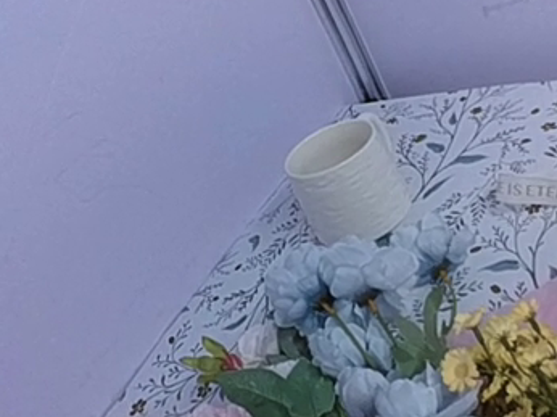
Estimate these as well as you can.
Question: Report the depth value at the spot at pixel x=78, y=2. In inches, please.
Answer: 18.8 in

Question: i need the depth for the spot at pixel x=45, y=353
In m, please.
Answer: 0.449 m

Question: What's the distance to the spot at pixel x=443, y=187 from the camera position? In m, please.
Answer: 0.507 m

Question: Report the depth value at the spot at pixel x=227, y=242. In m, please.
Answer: 0.614 m

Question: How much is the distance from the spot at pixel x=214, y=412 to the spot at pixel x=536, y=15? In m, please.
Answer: 0.578 m

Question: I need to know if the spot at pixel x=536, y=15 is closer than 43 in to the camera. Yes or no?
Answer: yes

